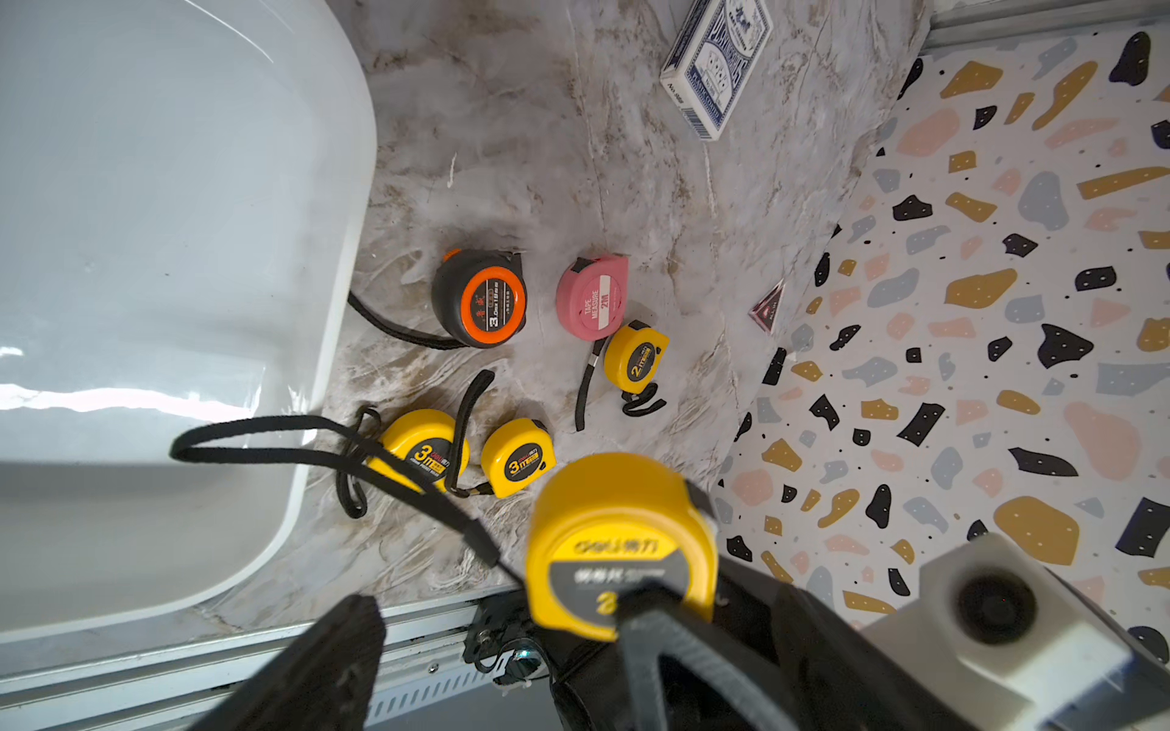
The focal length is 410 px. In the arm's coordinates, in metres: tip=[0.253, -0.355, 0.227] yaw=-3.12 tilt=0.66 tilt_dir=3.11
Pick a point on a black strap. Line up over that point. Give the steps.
Black strap: at (420, 339)
Going straight down, the gripper lands at: (532, 553)
Offset right in the image ≈ 0.032 m (measured parallel to the ground, though from here the point appears left of the landing spot)
Offset up in the image ≈ -0.013 m (measured parallel to the ground, though from here the point appears above the landing spot)
Image right, in the arm's axes = (cos(yaw), sin(yaw)) = (cos(-3.12), sin(-3.12)) = (-1.000, -0.022)
Image up, in the arm's axes = (-sin(yaw), cos(yaw)) = (0.022, -1.000)
Move = offset right × image right + offset up × image up = 0.032 × (-1.000, -0.022) + (-0.013) × (0.022, -1.000) = (-0.032, 0.012) m
New position = tip + move = (0.253, -0.355) + (-0.032, 0.012) = (0.221, -0.343) m
Length of the move = √((-0.032)² + 0.012²) = 0.034 m
Lined up already (within 0.02 m)? 0.034 ≥ 0.02, so no
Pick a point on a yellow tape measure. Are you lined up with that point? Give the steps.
Yellow tape measure: at (623, 531)
Going straight down, the gripper lands at: (532, 553)
Offset right in the image ≈ 0.019 m
Offset up in the image ≈ 0.008 m
Image right, in the arm's axes = (cos(yaw), sin(yaw)) = (cos(-3.12), sin(-3.12)) = (-1.000, -0.022)
Image up, in the arm's axes = (-sin(yaw), cos(yaw)) = (0.022, -1.000)
Move = offset right × image right + offset up × image up = 0.019 × (-1.000, -0.022) + 0.008 × (0.022, -1.000) = (-0.019, -0.008) m
New position = tip + move = (0.253, -0.355) + (-0.019, -0.008) = (0.234, -0.363) m
Length of the move = √((-0.019)² + (-0.008)²) = 0.021 m
Lined up (within 0.02 m)? 0.021 ≥ 0.02, so no
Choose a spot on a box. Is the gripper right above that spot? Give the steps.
Box: at (725, 34)
Going straight down, the gripper lands at: (532, 553)
Offset right in the image ≈ 0.273 m
Offset up in the image ≈ 0.153 m
Image right, in the arm's axes = (cos(yaw), sin(yaw)) = (cos(-3.12), sin(-3.12)) = (-1.000, -0.022)
Image up, in the arm's axes = (-sin(yaw), cos(yaw)) = (0.022, -1.000)
Move = offset right × image right + offset up × image up = 0.273 × (-1.000, -0.022) + 0.153 × (0.022, -1.000) = (-0.270, -0.159) m
New position = tip + move = (0.253, -0.355) + (-0.270, -0.159) = (-0.017, -0.514) m
Length of the move = √((-0.270)² + (-0.159)²) = 0.313 m
Lined up (within 0.02 m)? 0.313 ≥ 0.02, so no
